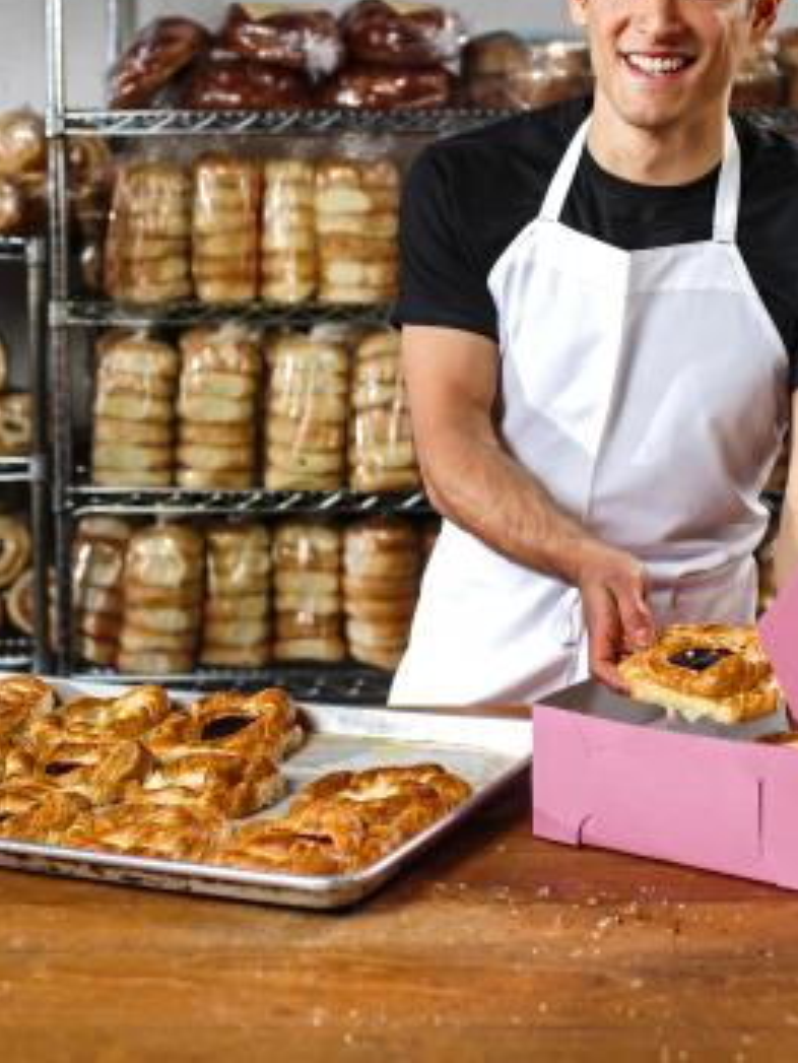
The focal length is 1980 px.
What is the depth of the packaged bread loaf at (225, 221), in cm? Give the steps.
Edge pixels: (227, 154), (223, 307)
Actual size ≈ 29.0 cm
Size in the image = sqrt((227 - 223)^2 + (307 - 154)^2) = 153 px
Depth = focal length * actual size / size in the image = 1980 * 29.0 / 153 = 375.3 cm
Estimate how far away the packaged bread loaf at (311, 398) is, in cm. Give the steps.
Edge pixels: (314, 327), (309, 491)
Actual size ≈ 31.0 cm
Size in the image = sqrt((314 - 309)^2 + (491 - 327)^2) = 164 px
Depth = focal length * actual size / size in the image = 1980 * 31.0 / 164 = 374.3 cm
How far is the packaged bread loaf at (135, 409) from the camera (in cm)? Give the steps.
Edge pixels: (139, 329), (129, 490)
Actual size ≈ 30.6 cm
Size in the image = sqrt((139 - 129)^2 + (490 - 329)^2) = 161 px
Depth = focal length * actual size / size in the image = 1980 * 30.6 / 161 = 376.3 cm
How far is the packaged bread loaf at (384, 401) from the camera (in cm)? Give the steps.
Edge pixels: (376, 329), (384, 493)
Actual size ≈ 30.7 cm
Size in the image = sqrt((384 - 376)^2 + (493 - 329)^2) = 164 px
Depth = focal length * actual size / size in the image = 1980 * 30.7 / 164 = 370.6 cm
